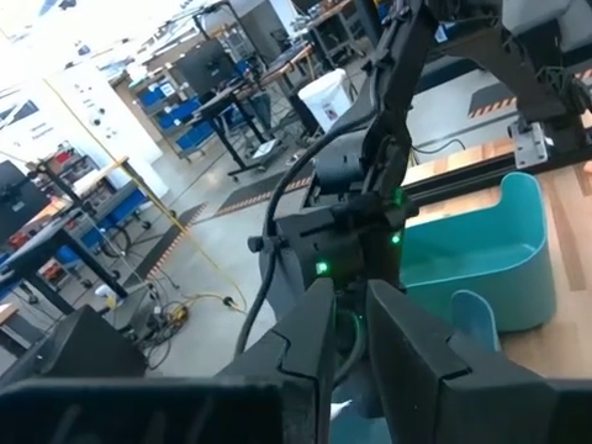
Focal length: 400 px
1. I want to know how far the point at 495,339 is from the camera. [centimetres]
34.0
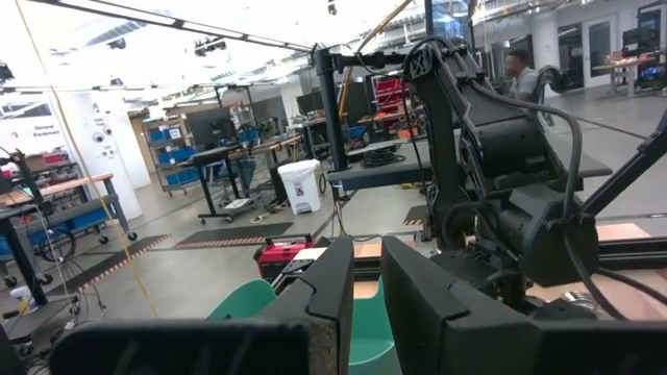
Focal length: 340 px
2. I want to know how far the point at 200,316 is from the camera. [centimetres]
239.2
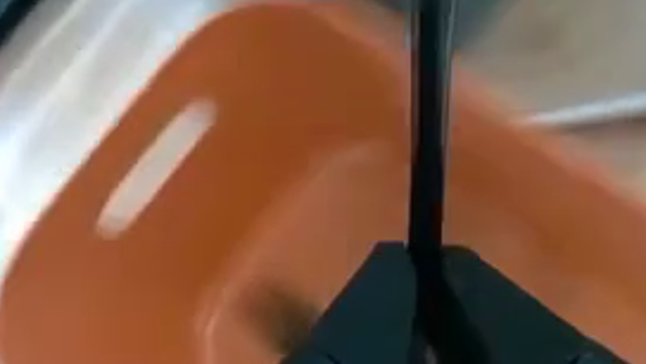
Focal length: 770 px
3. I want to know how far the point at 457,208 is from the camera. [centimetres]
35.8
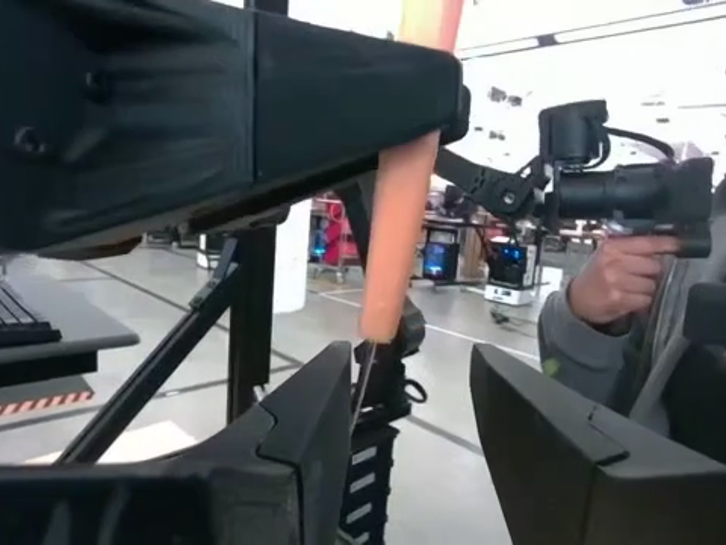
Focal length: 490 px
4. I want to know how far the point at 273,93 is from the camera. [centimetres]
7.3
